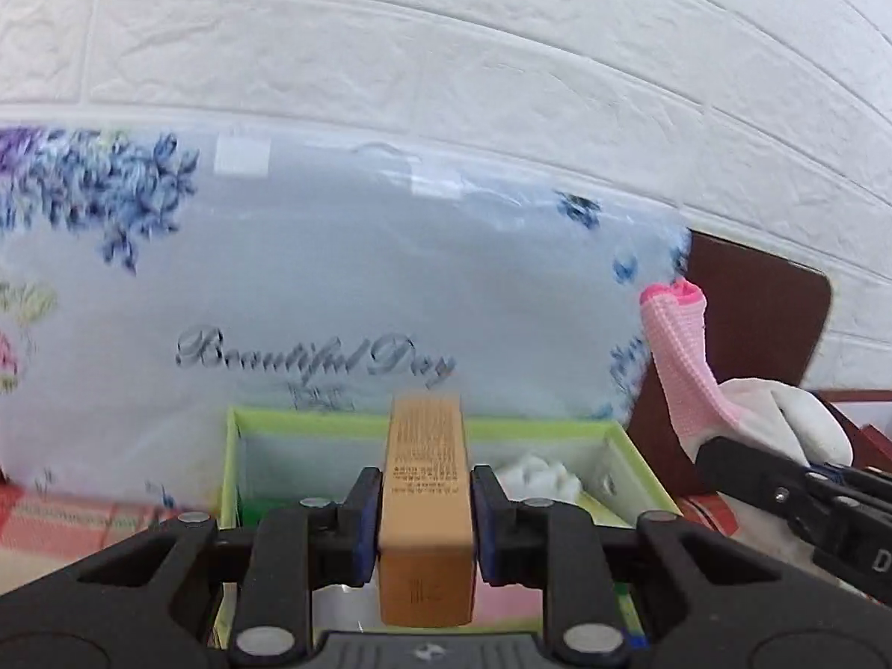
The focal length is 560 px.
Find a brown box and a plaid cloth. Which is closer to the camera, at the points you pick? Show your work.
Brown box: at (425, 541), depth ≈ 10.8 cm
Plaid cloth: at (22, 541), depth ≈ 28.0 cm
Comparison: 10.8 < 28.0
Closer to the camera: brown box
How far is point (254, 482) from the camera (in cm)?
34.9
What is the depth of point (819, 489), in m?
0.137
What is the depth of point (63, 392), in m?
0.297
